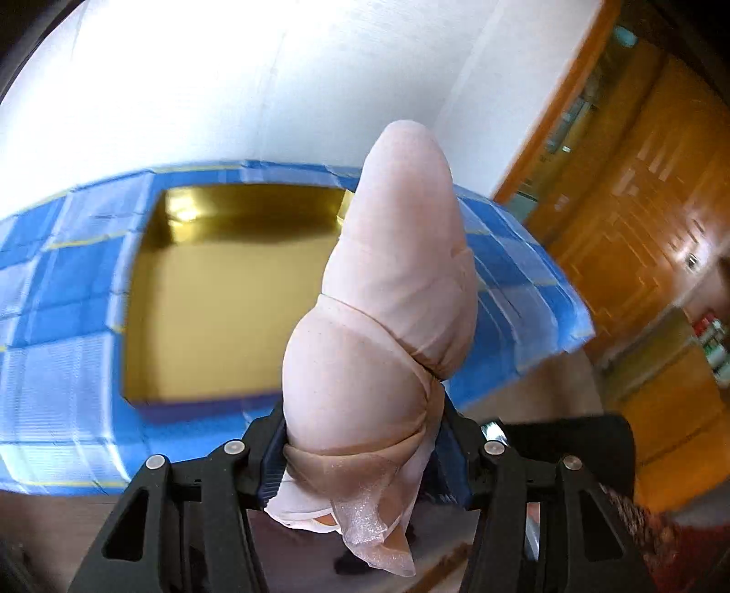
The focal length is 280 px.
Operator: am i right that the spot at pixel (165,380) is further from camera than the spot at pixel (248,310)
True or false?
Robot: false
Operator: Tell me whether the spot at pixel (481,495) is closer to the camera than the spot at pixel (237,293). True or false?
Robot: true
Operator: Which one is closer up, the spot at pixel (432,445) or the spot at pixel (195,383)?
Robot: spot at pixel (432,445)
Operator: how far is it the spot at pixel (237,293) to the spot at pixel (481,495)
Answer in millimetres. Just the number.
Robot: 326
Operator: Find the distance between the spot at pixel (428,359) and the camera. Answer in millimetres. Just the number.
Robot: 89
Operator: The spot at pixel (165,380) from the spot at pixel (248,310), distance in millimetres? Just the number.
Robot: 127
